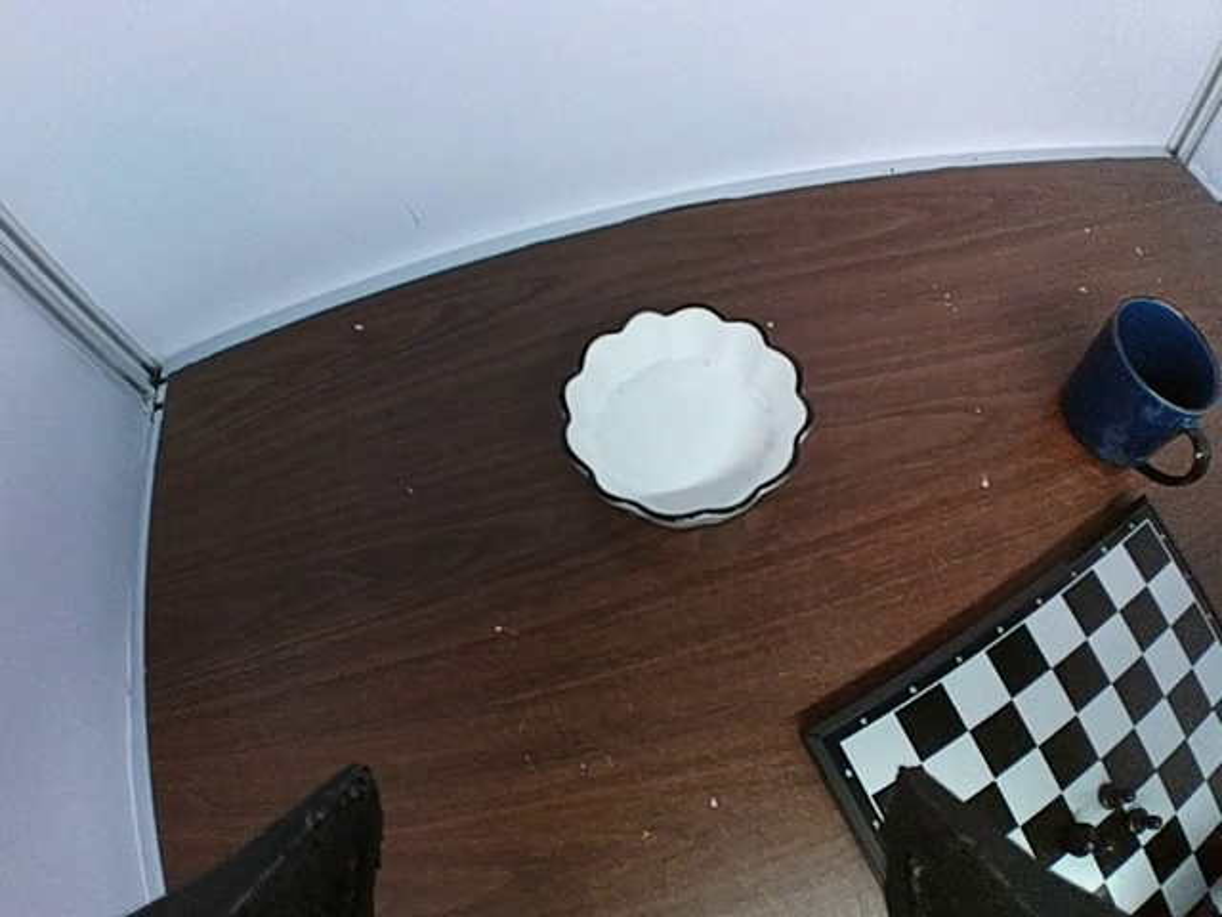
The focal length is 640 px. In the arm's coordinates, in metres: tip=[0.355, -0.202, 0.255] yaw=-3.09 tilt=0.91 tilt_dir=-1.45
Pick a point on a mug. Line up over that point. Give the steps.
Mug: pixel (1142, 386)
Going straight down, the gripper lands at: (675, 796)
Offset right in the image ≈ 0.283 m
Offset up in the image ≈ 0.189 m
Image right, in the arm's axes = (cos(yaw), sin(yaw)) = (cos(-3.09), sin(-3.09)) = (-0.999, -0.052)
Image up, in the arm's axes = (-sin(yaw), cos(yaw)) = (0.052, -0.999)
Move = offset right × image right + offset up × image up = 0.283 × (-0.999, -0.052) + 0.189 × (0.052, -0.999) = (-0.273, -0.204) m
New position = tip + move = (0.355, -0.202) + (-0.273, -0.204) = (0.082, -0.406) m
Distance to move = √((-0.273)² + (-0.204)²) = 0.341 m
Already lined up (within 0.02 m)? 0.341 ≥ 0.02, so no
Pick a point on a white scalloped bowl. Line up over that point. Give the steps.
White scalloped bowl: pixel (690, 415)
Going straight down, the gripper lands at: (675, 796)
Offset right in the image ≈ 0.013 m
Offset up in the image ≈ 0.222 m
Image right, in the arm's axes = (cos(yaw), sin(yaw)) = (cos(-3.09), sin(-3.09)) = (-0.999, -0.052)
Image up, in the arm's axes = (-sin(yaw), cos(yaw)) = (0.052, -0.999)
Move = offset right × image right + offset up × image up = 0.013 × (-0.999, -0.052) + 0.222 × (0.052, -0.999) = (-0.001, -0.222) m
New position = tip + move = (0.355, -0.202) + (-0.001, -0.222) = (0.354, -0.424) m
Distance to move = √((-0.001)² + (-0.222)²) = 0.222 m
Already lined up (within 0.02 m)? 0.222 ≥ 0.02, so no
